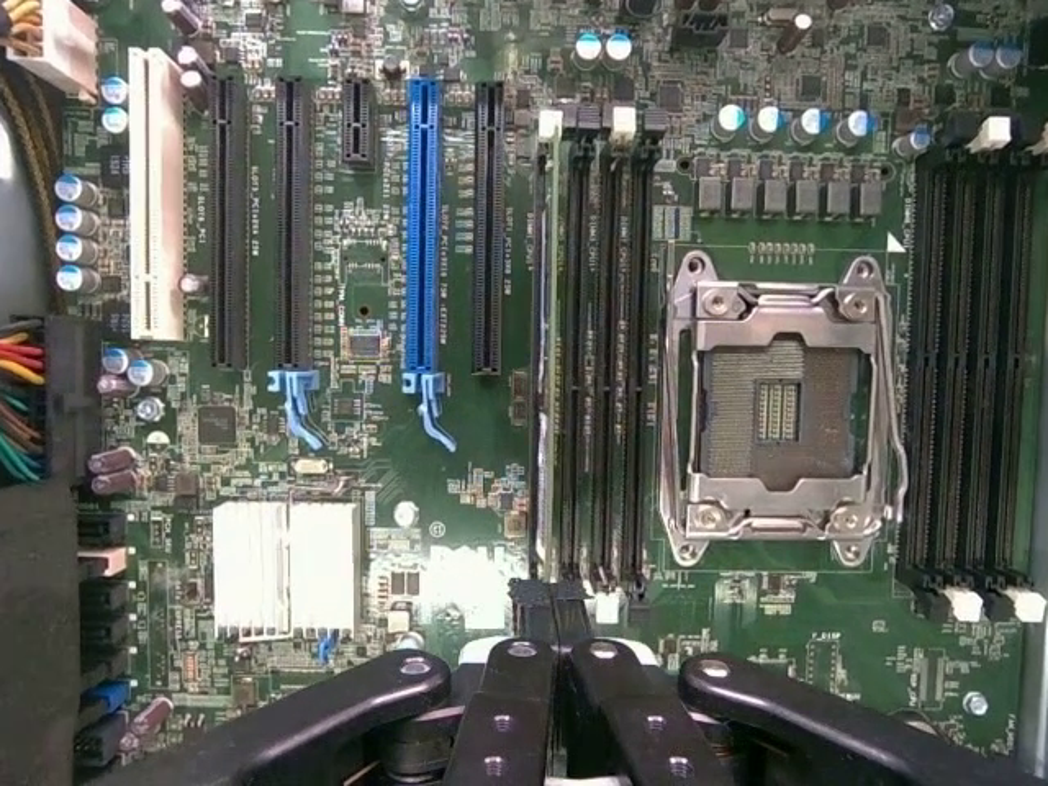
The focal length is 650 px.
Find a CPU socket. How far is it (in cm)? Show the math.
Location: (780, 441)
Endpoints: (783, 284), (783, 539)
Size in the image = 539 − 284 = 255 px
Real size ≈ 8.3 cm
Distance = focal length × real size / size in the image = 650 × 8.3 / 255 = 21.2 cm
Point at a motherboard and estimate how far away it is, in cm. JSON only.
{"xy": [639, 303], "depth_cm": 20.8}
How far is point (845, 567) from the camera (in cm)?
21.6
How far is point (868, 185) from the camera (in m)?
0.20
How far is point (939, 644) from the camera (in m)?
0.22
